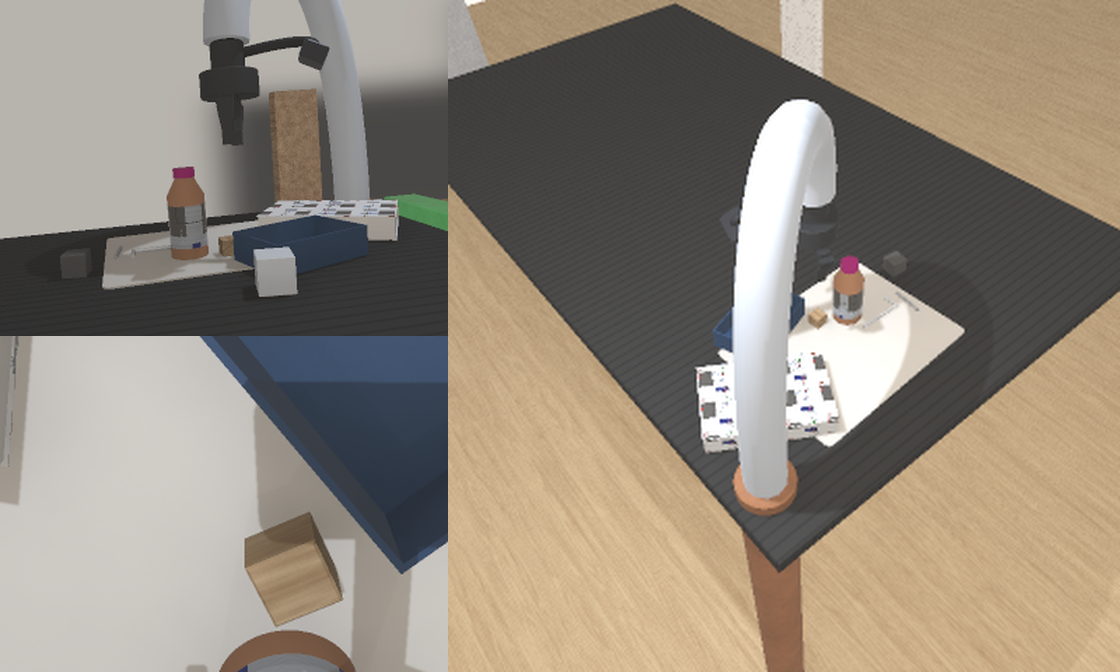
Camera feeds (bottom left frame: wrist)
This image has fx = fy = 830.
Query: I'd like the distance from the camera to point [107, 605]. Roughly is fine.
Result: 28 centimetres
Query: What depth does the camera see the cube @ [292, 570] at? Roughly is fine.
Result: 25 centimetres
Query: For the log: distance between the cube @ [292, 570] and point [107, 605]? Roughly is fine.
Result: 7 centimetres
